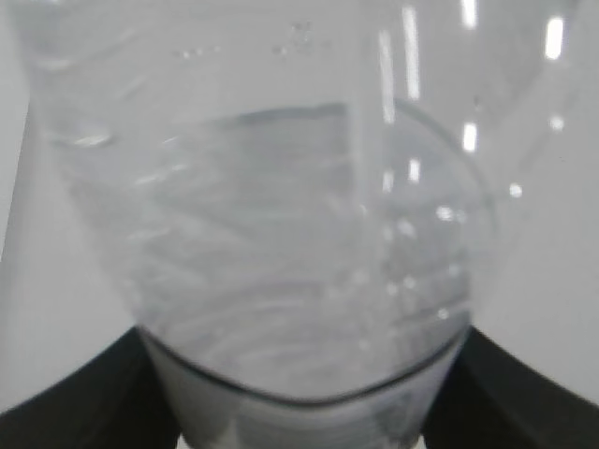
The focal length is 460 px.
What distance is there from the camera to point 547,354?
292 mm

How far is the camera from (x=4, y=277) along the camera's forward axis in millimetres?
341

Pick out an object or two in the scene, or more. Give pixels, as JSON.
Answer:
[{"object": "water bottle", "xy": [299, 235]}]

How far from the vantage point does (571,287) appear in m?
0.299

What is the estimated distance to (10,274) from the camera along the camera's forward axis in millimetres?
342

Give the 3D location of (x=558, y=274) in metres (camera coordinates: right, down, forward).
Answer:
(0.169, 0.044, 0.304)

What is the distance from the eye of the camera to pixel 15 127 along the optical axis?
0.371 metres

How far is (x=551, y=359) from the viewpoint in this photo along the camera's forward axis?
11.43 inches

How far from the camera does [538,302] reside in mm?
304

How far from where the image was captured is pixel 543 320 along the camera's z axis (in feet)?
0.981

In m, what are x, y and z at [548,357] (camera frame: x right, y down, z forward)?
(0.156, 0.095, 0.292)
